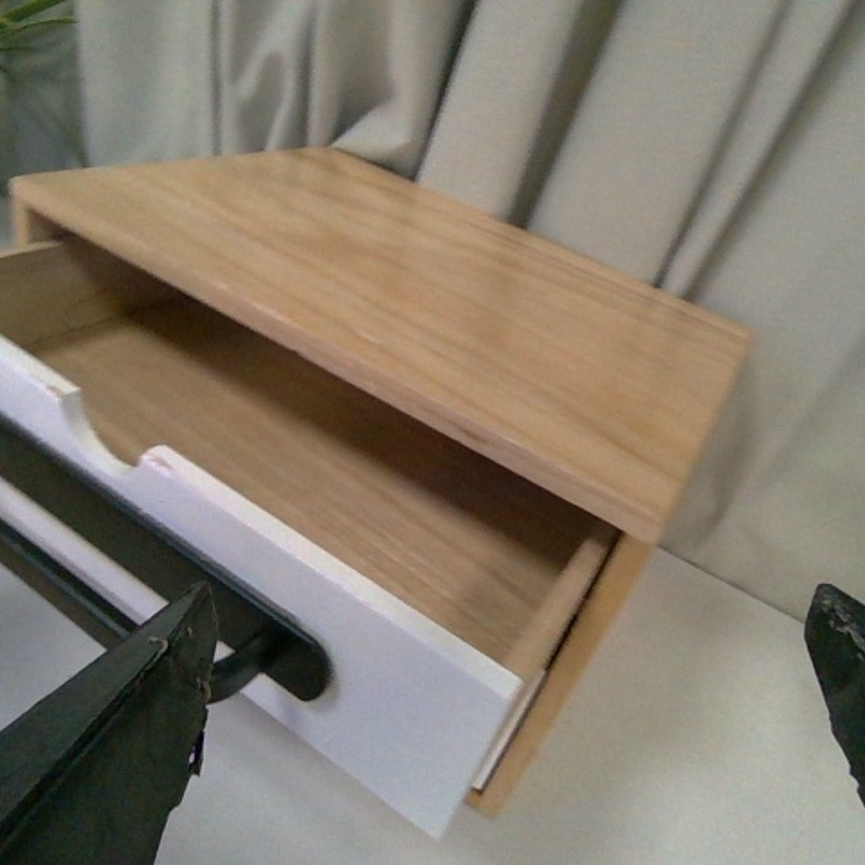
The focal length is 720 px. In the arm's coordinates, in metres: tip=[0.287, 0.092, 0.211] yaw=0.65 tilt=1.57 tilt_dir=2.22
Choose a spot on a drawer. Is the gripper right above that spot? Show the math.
Drawer: at (437, 572)
Going straight down, the gripper lands at: (388, 861)
Offset right in the image ≈ 0.029 m
Offset up in the image ≈ 0.177 m
Image right, in the arm's axes = (cos(yaw), sin(yaw)) = (cos(0.65), sin(0.65)) = (0.796, 0.605)
Image up, in the arm's axes = (-sin(yaw), cos(yaw)) = (-0.605, 0.796)
Move = offset right × image right + offset up × image up = 0.029 × (0.796, 0.605) + 0.177 × (-0.605, 0.796) = (-0.084, 0.158) m
Target = tip + move = (0.287, 0.092) + (-0.084, 0.158) = (0.203, 0.250) m
Distance to move = √((-0.084)² + 0.158²) = 0.179 m
Lined up (within 0.02 m)? 0.179 ≥ 0.02, so no
